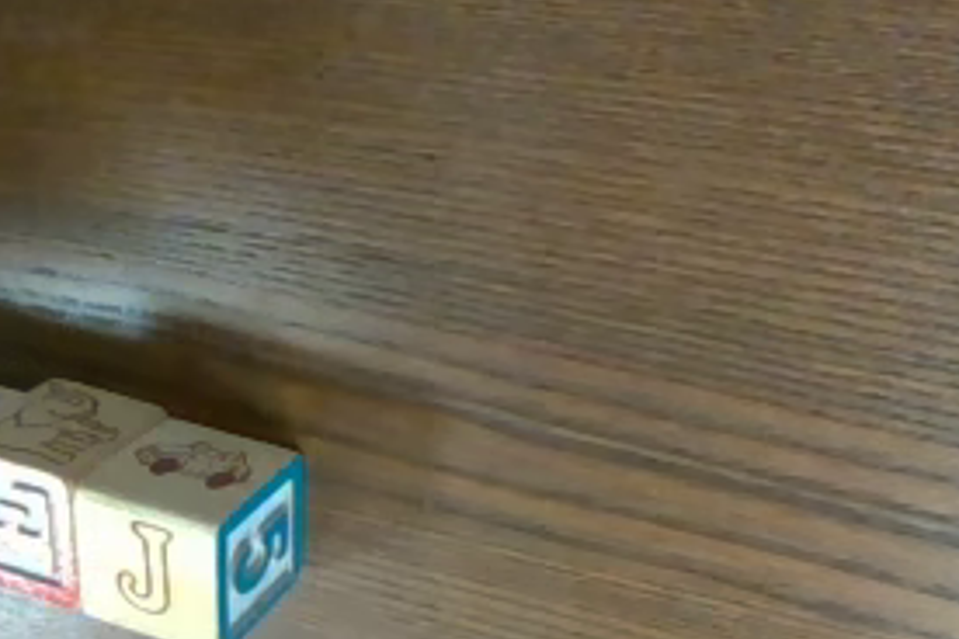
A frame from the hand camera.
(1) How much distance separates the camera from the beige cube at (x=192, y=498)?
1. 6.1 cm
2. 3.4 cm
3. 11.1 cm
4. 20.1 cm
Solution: 4. 20.1 cm
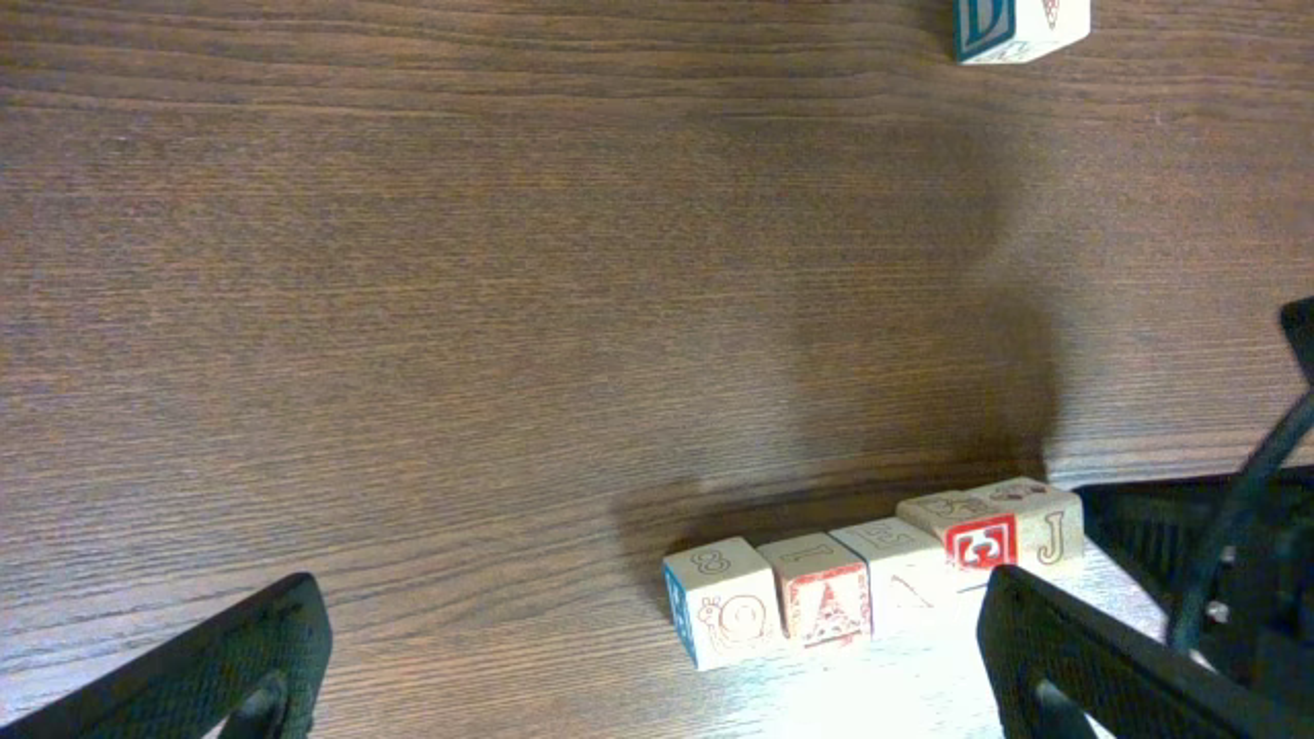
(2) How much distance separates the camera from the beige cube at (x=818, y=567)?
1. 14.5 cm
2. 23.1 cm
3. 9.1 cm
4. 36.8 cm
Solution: 2. 23.1 cm
